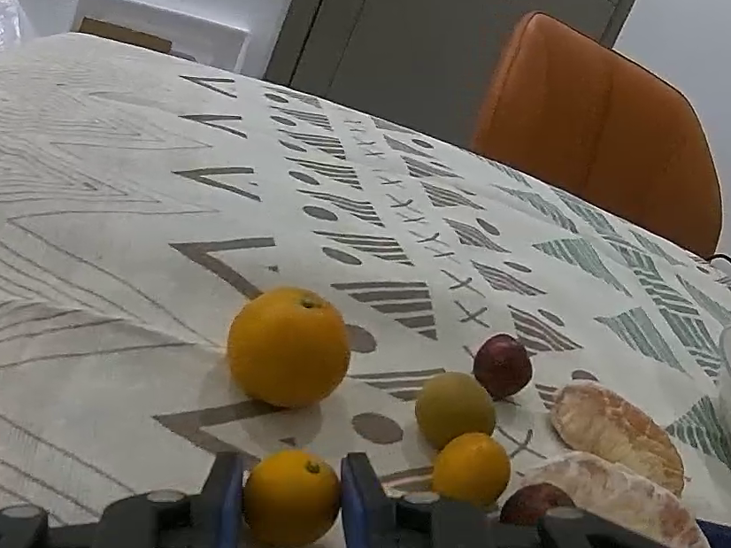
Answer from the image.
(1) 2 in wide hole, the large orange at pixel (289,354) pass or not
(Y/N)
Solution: Y
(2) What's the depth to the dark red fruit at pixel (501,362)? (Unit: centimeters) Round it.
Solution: The distance between the lens and the dark red fruit at pixel (501,362) is 24 cm.
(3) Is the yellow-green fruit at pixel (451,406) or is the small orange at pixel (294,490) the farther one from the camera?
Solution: Between the yellow-green fruit at pixel (451,406) and the small orange at pixel (294,490), the more distant from the lens is the yellow-green fruit.
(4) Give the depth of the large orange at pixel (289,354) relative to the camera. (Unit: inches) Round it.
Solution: Along the camera's viewing axis, the large orange at pixel (289,354) is 8 in out.
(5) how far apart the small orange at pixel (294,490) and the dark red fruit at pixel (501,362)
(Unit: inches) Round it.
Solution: Straight-line distance, the small orange at pixel (294,490) to the dark red fruit at pixel (501,362): 5 in.
